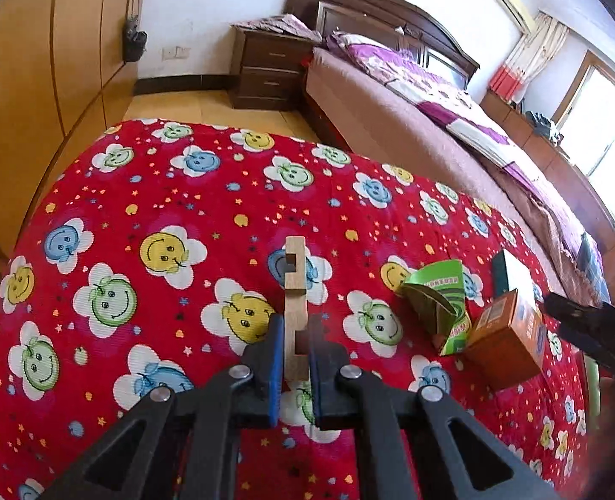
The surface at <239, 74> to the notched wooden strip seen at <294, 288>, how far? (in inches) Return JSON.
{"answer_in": 60.1}
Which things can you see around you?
I can see a notched wooden piece, a green packet, small boxes, a red flowered cloth, a bed, a nightstand, a cabinet and a curtain.
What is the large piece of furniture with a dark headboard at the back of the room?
A bed.
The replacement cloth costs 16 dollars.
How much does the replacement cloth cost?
16 dollars.
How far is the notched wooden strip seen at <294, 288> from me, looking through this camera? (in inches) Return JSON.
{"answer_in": 4.7}
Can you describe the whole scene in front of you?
I'm looking at a bedroom with a surface in front of me covered in red fabric printed with smiling flowers. A notched wooden piece is between my gripper's dark fingers, with a green packet and small boxes off to the right. Behind the surface are a bed, a dark nightstand and a wooden cabinet.
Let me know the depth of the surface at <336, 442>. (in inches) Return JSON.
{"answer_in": 3.8}
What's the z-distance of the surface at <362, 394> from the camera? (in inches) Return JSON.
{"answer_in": 2.5}
